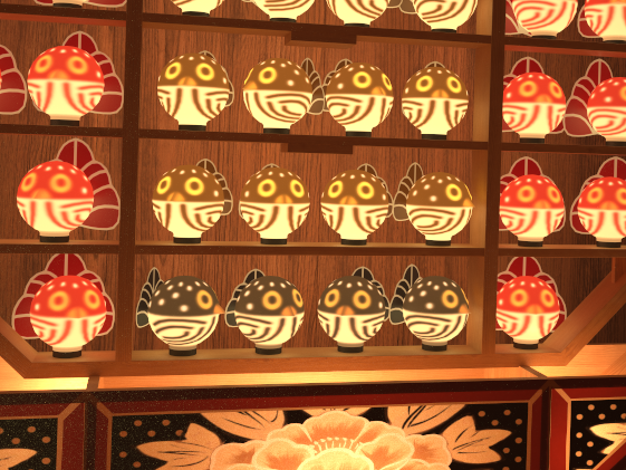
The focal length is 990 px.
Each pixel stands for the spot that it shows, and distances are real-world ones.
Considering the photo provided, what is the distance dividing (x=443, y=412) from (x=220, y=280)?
2.80 feet

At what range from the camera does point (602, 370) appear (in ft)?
7.60

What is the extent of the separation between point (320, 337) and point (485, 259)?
2.36 feet

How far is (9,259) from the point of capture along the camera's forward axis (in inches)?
97.8

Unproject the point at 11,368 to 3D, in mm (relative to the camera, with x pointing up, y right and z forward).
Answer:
(-269, -609, 2092)

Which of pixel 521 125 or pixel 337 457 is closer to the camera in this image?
pixel 337 457

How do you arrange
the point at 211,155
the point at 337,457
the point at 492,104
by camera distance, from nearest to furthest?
1. the point at 337,457
2. the point at 492,104
3. the point at 211,155

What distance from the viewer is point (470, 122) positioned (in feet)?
8.69

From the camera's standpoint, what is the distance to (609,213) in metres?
2.06

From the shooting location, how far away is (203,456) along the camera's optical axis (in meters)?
1.84

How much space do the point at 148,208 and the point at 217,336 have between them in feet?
1.22

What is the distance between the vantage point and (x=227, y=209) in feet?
6.64

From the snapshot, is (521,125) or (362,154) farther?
(362,154)

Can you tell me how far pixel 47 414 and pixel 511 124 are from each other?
1070 millimetres

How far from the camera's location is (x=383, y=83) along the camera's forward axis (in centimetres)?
197

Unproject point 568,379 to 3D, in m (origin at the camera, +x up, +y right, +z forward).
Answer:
(-0.29, 0.51, 1.95)

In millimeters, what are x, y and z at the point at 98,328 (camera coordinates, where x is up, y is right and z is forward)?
(-177, -407, 1945)

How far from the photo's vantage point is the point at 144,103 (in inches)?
98.6

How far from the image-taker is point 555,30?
6.71ft

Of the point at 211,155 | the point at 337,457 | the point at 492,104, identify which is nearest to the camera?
the point at 337,457

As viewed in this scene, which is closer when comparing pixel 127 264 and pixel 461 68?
pixel 127 264

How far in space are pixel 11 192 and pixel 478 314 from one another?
118 centimetres

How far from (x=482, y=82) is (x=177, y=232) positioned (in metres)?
0.70
